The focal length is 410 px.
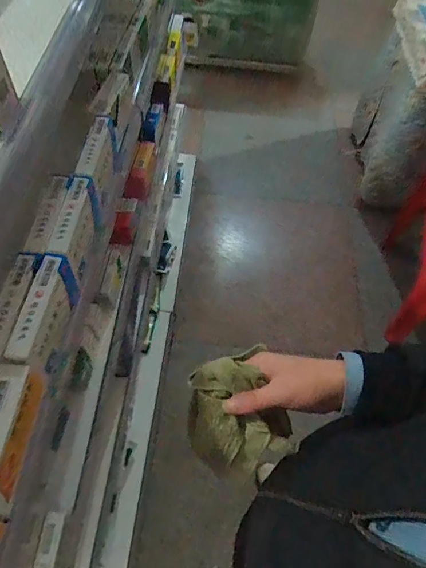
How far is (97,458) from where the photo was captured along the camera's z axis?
3.348ft

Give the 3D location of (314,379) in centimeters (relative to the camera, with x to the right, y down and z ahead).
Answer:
(10.4, 9.8, 41.9)

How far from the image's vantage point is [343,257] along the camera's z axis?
1.755m

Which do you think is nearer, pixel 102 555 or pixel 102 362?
pixel 102 362

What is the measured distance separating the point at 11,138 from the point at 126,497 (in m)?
1.063

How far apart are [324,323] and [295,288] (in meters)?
0.189

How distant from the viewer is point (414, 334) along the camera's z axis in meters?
1.536

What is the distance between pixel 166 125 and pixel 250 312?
0.798 meters

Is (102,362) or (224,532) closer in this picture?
(102,362)

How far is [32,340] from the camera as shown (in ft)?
1.418

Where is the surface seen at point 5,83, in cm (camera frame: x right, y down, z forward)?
(-18.1, -17.5, 35.4)

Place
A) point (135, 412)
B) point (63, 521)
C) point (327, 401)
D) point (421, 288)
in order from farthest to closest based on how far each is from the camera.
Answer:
point (421, 288) > point (135, 412) > point (63, 521) > point (327, 401)

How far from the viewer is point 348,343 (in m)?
1.696

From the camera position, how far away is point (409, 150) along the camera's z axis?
81.23 inches

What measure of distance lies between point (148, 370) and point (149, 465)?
0.300 metres

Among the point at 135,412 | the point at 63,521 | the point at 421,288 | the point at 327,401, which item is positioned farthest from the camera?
the point at 421,288

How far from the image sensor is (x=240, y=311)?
5.448ft

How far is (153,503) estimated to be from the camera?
4.168 ft

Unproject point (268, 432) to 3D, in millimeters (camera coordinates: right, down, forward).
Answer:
(58, 154, 422)

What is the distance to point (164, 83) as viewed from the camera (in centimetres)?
118.1

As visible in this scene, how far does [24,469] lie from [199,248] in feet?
4.764

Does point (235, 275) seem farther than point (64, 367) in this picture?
Yes

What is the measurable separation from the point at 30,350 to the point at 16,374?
2.7 centimetres
